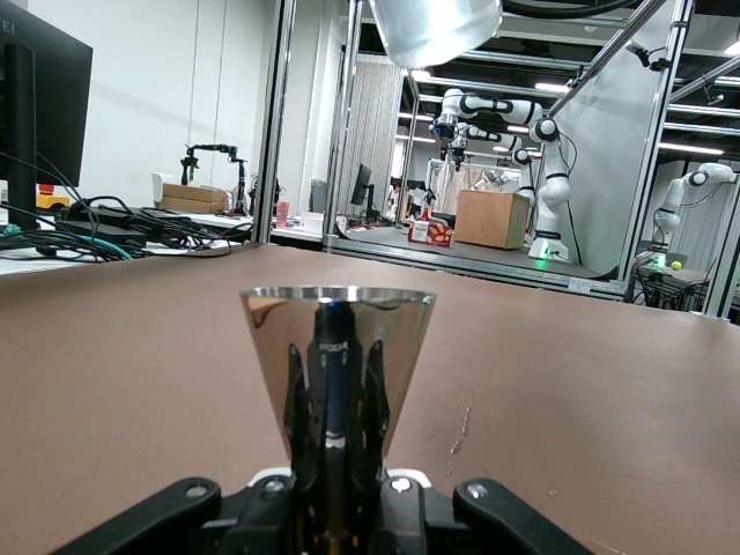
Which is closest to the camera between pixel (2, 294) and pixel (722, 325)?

pixel (2, 294)

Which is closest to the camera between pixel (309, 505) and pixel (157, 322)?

pixel (309, 505)

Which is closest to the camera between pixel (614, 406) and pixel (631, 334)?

pixel (614, 406)

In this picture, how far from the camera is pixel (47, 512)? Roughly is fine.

0.19 m

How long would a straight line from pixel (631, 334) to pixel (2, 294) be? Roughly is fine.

0.88 m

